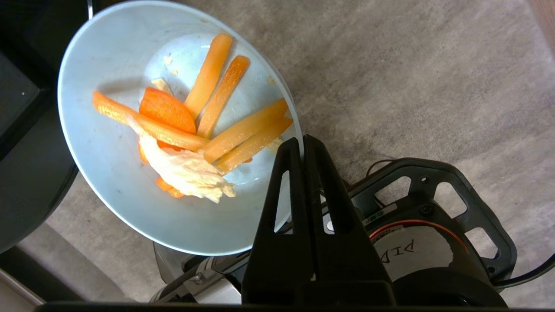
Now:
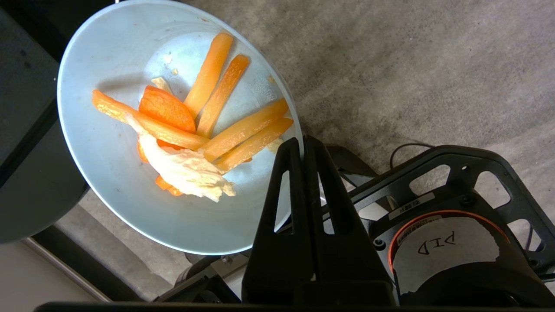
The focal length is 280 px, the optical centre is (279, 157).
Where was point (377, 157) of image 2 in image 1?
[354, 173]
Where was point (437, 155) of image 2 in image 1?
[399, 167]
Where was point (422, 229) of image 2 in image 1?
[385, 239]
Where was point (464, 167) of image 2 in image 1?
[423, 178]
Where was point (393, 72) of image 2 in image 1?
[367, 91]
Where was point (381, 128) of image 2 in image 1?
[357, 145]
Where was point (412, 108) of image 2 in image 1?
[387, 126]
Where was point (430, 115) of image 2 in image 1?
[403, 132]
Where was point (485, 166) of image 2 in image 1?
[442, 177]
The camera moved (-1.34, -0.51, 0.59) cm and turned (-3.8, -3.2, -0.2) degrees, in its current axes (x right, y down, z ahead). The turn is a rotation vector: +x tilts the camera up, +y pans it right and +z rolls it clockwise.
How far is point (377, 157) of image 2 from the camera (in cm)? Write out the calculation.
Match in image 1: (354, 173)
Lens distortion: small
With the camera's turn undone = (354, 173) rotated by (3.8, 3.2, 0.2) degrees = (371, 155)
Disparity in x = 371 − 377 = -6 px, too small to triangulate
Depth by eye ≈ 76.5 cm
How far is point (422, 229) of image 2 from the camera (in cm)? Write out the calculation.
Match in image 1: (385, 239)
Lens distortion: small
With the camera's turn undone = (385, 239) rotated by (3.8, 3.2, 0.2) degrees = (401, 221)
Disparity in x = 401 − 422 = -21 px
Pixels from centre = 401 − 279 = 122 px
Depth = (focal length × move right − pixels from centre × move ahead) / disparity = (280 × (-1.34) − 122 × 0.59) / (-21) = (-375.2 − 71.98) / (-21) = -447.18 / (-21) = 21.3 cm
